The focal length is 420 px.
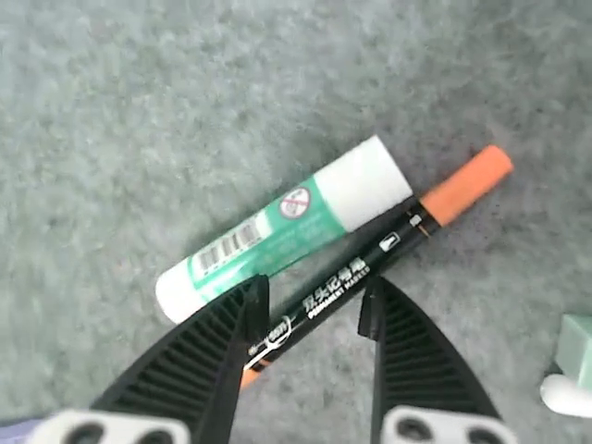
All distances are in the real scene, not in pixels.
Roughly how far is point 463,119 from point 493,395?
0.087 meters

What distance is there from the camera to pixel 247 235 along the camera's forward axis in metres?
0.127

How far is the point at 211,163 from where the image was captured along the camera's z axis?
0.467ft

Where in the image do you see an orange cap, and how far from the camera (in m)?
[466, 186], 0.120 m

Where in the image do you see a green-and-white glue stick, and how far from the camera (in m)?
[282,227], 0.123 m

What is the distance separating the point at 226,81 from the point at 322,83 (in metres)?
0.032

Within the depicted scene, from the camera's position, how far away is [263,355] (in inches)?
5.39

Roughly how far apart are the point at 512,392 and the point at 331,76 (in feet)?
0.376

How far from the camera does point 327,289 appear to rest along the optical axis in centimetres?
13.3

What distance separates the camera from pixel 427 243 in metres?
0.131

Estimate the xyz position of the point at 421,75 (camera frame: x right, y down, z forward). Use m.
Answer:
(0.035, -0.044, 0.124)

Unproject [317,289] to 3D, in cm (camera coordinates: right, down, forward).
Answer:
(0.4, 2.2, 13.6)

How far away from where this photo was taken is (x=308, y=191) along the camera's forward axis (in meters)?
0.121

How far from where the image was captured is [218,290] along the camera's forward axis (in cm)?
13.0

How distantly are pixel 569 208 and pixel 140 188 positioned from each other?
0.138 metres

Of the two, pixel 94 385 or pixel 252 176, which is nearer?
pixel 252 176

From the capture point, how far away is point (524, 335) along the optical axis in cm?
12.9

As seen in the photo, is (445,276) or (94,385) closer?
(445,276)

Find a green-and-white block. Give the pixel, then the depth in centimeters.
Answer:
(571, 368), 12.0 centimeters

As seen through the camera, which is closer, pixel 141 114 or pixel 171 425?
pixel 171 425
